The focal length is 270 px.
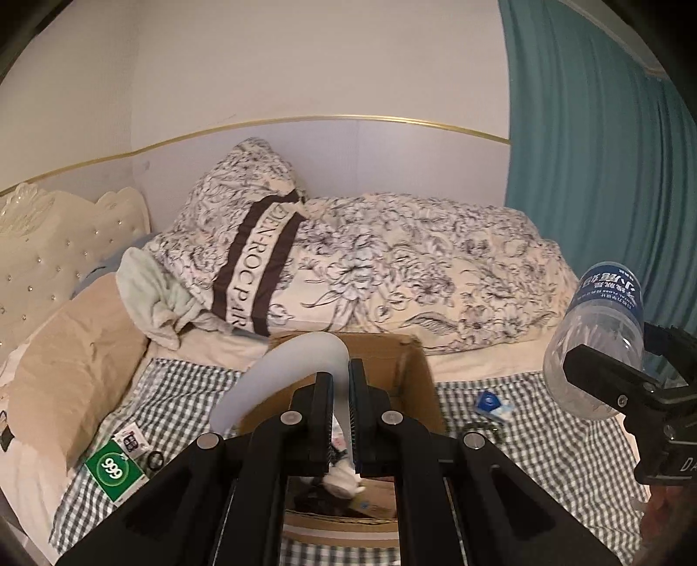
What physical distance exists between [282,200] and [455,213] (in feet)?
1.69

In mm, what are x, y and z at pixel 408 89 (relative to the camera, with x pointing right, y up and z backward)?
(307, 908, -877)

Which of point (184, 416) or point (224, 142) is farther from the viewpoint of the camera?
point (224, 142)

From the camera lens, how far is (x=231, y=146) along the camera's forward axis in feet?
3.54

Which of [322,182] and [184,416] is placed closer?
[184,416]

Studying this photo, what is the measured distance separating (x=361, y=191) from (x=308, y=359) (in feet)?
3.78

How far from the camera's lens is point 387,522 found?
165 millimetres

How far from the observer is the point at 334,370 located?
0.380 ft

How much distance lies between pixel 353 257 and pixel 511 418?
1.516 feet

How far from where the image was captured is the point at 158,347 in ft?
1.86

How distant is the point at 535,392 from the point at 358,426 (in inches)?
21.63

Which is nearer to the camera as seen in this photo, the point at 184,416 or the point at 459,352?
the point at 184,416

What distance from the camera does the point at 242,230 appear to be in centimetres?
54.0

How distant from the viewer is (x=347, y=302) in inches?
20.49

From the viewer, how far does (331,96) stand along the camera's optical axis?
0.94 meters

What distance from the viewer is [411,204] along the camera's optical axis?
0.74 m

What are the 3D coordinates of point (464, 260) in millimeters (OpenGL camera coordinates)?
(332, 101, -647)

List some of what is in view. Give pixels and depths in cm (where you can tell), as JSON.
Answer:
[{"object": "green packet", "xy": [114, 469]}, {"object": "cardboard box", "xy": [418, 370], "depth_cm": 37.2}, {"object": "duvet", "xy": [436, 270], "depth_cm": 57.7}, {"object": "checked cloth", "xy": [545, 431], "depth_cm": 34.8}]
